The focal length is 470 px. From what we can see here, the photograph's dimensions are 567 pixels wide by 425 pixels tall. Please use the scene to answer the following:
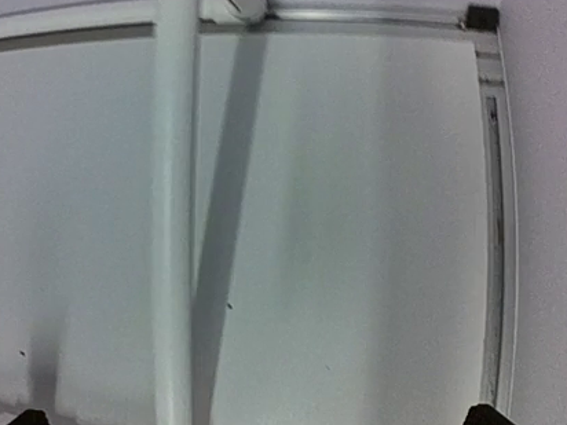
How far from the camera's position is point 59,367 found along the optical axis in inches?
13.52

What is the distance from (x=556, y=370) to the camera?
250 millimetres

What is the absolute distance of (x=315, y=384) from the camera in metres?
0.322

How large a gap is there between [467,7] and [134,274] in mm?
374

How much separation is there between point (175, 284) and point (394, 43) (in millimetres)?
267

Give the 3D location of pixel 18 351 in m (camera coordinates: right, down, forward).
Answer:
(-0.225, 0.121, 0.350)

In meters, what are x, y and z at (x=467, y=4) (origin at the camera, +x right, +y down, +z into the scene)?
(0.171, -0.189, 0.386)

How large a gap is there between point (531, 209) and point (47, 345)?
394mm

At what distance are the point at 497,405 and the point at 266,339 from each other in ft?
0.585

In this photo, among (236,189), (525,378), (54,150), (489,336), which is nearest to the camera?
(525,378)

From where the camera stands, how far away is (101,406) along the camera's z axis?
1.093ft

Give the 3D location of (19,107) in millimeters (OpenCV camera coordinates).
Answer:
(-258, -102, 408)

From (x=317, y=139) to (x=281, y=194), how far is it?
52 mm

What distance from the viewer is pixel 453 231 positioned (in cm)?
33.9

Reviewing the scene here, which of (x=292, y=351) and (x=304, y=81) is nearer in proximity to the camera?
(x=292, y=351)

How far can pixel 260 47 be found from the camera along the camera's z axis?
15.38 inches

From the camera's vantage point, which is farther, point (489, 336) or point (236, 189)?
point (236, 189)

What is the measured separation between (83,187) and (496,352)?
354 mm

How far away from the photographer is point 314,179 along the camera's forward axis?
1.173ft

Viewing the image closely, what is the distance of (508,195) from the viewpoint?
343mm

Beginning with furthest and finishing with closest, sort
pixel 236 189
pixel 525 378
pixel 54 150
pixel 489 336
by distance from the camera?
pixel 54 150 → pixel 236 189 → pixel 489 336 → pixel 525 378

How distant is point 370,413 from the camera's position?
0.314m

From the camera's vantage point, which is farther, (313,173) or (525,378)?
(313,173)
